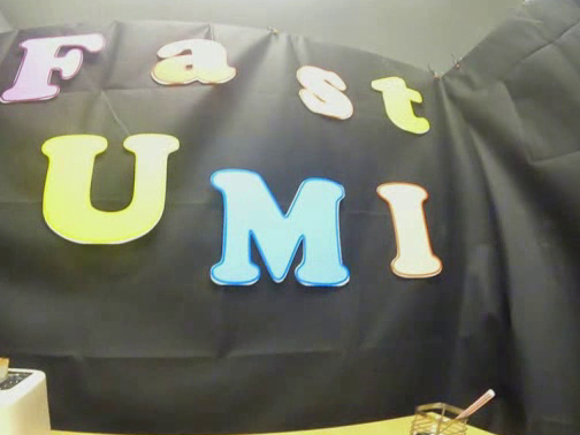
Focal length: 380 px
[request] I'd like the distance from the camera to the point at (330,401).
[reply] 71.7 cm
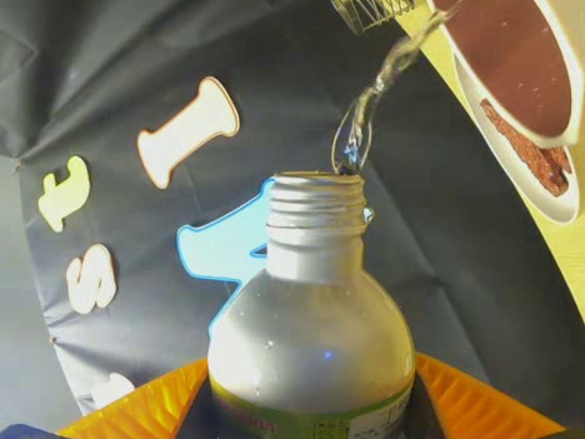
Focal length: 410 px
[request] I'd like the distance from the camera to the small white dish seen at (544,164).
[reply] 26.2 cm
